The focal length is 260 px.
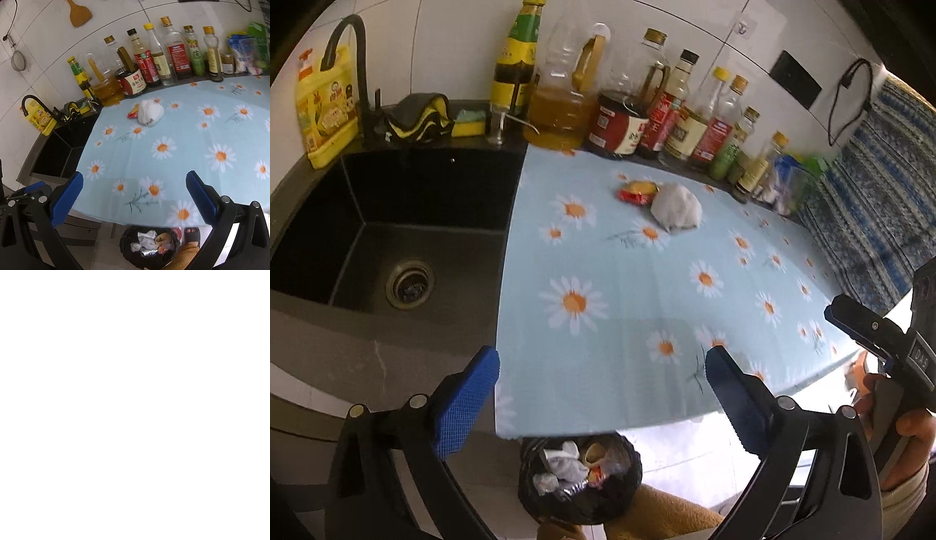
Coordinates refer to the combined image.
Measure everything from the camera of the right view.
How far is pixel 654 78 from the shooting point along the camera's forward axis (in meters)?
0.32

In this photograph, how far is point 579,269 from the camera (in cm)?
27.5

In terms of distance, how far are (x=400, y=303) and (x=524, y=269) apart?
31.0 cm

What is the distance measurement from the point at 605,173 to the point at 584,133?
10.0 centimetres

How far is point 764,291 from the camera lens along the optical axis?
1.205 ft

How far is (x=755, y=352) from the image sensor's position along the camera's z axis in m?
0.29

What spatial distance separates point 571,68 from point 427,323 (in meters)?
0.48

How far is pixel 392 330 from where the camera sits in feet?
1.06

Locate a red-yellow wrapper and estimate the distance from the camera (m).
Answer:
(636, 191), 0.364 m

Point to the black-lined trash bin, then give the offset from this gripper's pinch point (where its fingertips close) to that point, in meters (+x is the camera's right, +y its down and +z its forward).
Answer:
[580,482], offset (-0.054, 0.428, 0.315)

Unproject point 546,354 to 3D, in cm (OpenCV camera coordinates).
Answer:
(-5.0, 6.7, 21.3)

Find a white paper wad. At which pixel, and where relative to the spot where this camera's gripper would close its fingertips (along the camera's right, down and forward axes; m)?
(677, 207), offset (0.100, -0.131, 0.204)

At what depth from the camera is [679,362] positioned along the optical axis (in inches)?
9.76

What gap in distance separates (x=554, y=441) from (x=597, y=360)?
0.40 meters

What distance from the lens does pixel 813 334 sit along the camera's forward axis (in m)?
0.36

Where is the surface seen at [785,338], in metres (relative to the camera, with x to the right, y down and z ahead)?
(0.286, 0.094, 0.324)

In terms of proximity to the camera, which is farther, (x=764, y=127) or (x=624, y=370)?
(x=764, y=127)

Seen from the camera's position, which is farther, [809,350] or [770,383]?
[809,350]

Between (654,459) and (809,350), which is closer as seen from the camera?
(809,350)

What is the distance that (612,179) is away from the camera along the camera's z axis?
398 millimetres
